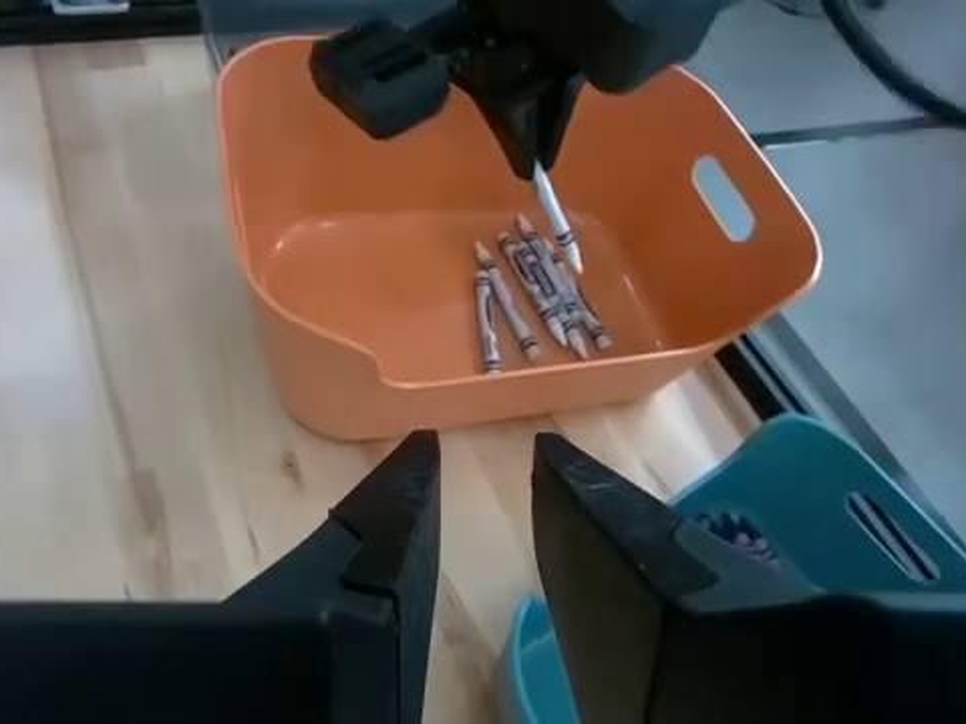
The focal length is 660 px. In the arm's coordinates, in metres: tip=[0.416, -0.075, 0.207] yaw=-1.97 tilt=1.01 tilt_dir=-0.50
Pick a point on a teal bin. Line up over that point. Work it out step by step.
Teal bin: at (799, 501)
Spot straight below the gripper: (383, 696)
Error right in the image ~ 0.201 m
Error up in the image ~ 0.087 m
Image right, in the arm's axes = (cos(yaw), sin(yaw)) = (cos(-1.97), sin(-1.97)) = (-0.389, -0.921)
Image up, in the arm's axes = (-sin(yaw), cos(yaw)) = (0.921, -0.389)
Move = error right * image right + error up * image up = 0.201 * (-0.389, -0.921) + 0.087 * (0.921, -0.389) = (0.002, -0.219) m
New position = tip + move = (0.416, -0.075) + (0.002, -0.219) = (0.418, -0.294) m
Length of the move = sqrt(0.002**2 + (-0.219)**2) = 0.219 m
Lined up to begin with (within 0.02 m)? 0.219 >= 0.02, so no
